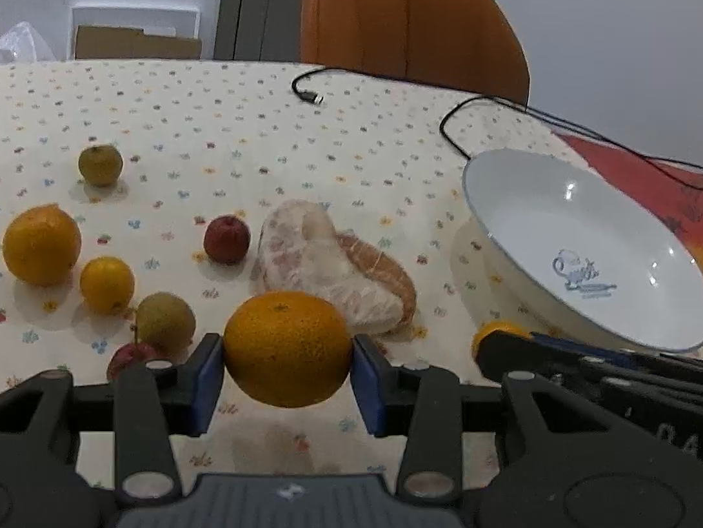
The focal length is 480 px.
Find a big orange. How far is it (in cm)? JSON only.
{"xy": [286, 343], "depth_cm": 13.3}
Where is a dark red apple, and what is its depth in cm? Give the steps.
Position in the image: (228, 238)
Edge pixels: (219, 263), (234, 216)
Size in pixels = √((234 − 219)² + (263 − 216)²) = 49 px
Actual size ≈ 2.5 cm
Distance from the camera = focal length × actual size / size in pixels = 480 × 2.5 / 49 = 24.5 cm
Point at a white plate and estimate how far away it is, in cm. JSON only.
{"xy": [593, 264], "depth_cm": 30.1}
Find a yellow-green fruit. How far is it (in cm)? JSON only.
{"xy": [99, 162], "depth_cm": 27.5}
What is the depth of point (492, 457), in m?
0.173
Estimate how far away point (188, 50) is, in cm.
155.8
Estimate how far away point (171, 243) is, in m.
0.255
